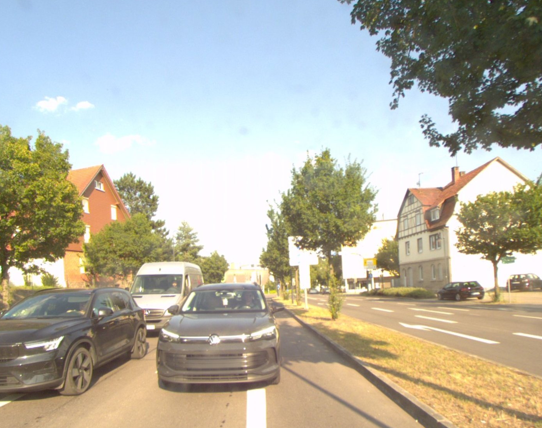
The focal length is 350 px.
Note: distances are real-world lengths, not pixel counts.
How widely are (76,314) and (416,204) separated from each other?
128 feet

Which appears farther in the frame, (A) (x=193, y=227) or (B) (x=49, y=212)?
(A) (x=193, y=227)

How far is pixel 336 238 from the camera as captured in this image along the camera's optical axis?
12433 mm

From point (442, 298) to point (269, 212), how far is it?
51.3ft

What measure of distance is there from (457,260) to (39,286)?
36.6 m

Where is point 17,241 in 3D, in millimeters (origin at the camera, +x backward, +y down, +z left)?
(-16560, 1316, 12270)

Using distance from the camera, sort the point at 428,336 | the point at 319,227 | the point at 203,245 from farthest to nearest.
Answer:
the point at 203,245, the point at 319,227, the point at 428,336

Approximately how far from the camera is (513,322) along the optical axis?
13.1 metres

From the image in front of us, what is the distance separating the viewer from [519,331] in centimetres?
1088

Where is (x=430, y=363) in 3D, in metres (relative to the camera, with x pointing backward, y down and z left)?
(-6.36, 2.77, -2.99)

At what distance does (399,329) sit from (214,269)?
38.7m

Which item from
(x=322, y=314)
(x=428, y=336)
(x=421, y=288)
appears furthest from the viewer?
(x=421, y=288)

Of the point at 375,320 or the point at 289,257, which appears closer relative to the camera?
the point at 375,320

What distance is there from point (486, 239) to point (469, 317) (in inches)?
387

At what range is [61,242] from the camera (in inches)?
636

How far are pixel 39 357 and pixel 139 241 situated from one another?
21.0m

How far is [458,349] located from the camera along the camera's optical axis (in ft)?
26.5

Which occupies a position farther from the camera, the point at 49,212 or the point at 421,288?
the point at 421,288

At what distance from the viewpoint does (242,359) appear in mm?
4343

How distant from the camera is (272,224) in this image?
2381cm

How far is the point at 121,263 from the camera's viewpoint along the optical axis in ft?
76.8

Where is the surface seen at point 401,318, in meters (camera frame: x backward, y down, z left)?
(-15.52, 4.67, -5.83)

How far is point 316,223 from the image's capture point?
469 inches
